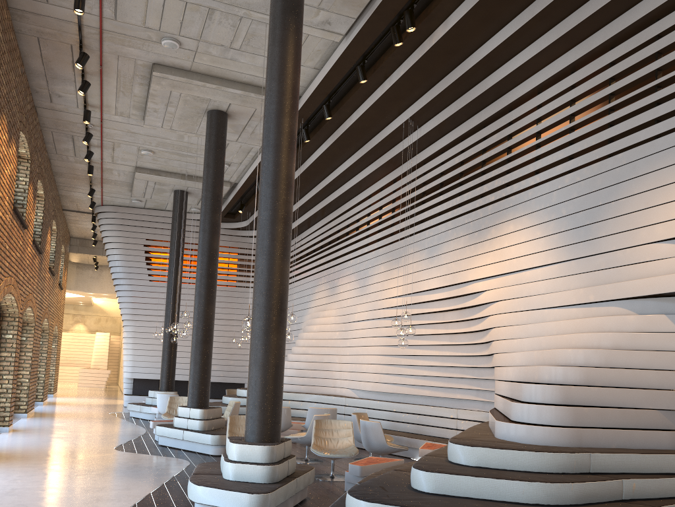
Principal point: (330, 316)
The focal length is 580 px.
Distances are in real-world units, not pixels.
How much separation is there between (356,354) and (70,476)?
643 cm

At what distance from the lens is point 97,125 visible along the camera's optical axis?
38.4 feet

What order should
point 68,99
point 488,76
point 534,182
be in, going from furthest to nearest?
point 68,99 → point 488,76 → point 534,182

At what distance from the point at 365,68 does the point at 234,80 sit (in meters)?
2.22

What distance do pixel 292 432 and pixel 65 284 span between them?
48.5ft

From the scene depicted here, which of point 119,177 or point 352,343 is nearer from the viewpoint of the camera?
point 352,343

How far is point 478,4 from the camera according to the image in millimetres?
6756

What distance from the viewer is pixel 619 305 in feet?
19.8

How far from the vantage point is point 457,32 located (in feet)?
24.0

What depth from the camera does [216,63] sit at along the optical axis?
9.09m

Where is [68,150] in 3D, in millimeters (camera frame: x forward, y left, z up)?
(13260, 5990, 3773)

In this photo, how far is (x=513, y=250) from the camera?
775cm

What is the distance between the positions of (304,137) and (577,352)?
7.06 m

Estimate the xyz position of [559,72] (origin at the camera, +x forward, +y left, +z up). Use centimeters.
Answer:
(712, -281, 299)

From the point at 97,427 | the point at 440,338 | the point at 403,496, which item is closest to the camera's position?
the point at 403,496

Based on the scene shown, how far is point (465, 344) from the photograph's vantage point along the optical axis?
31.9ft

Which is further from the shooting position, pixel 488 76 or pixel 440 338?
pixel 440 338

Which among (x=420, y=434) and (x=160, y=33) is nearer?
(x=160, y=33)

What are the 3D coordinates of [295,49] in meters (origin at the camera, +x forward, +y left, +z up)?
(6.28, 0.38, 2.88)

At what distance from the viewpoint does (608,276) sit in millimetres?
6246

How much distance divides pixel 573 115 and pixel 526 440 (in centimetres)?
421

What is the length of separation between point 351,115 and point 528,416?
22.3 feet

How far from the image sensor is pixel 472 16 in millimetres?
6969
